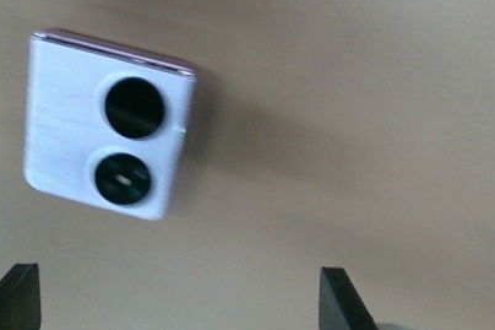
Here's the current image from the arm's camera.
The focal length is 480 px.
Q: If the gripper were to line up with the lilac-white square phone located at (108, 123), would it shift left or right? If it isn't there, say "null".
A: Left.
